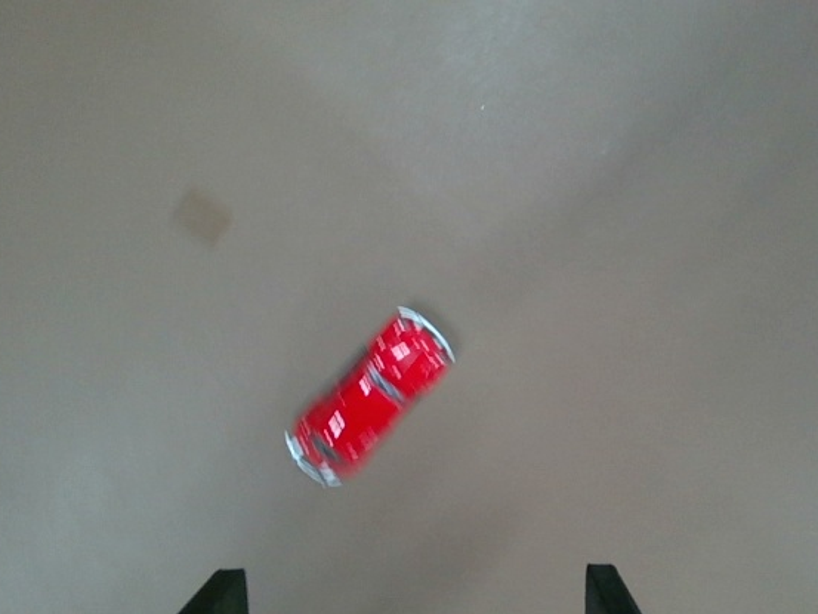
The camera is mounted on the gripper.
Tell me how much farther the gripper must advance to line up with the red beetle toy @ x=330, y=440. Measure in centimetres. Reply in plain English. The along-axis distance from the fingertips to the red beetle toy @ x=330, y=440 works out to 18.4 cm.
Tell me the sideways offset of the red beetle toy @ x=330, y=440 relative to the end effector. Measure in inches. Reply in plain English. Relative to the jaws, the side-to-side position of the red beetle toy @ x=330, y=440 is 2.6 in to the left.
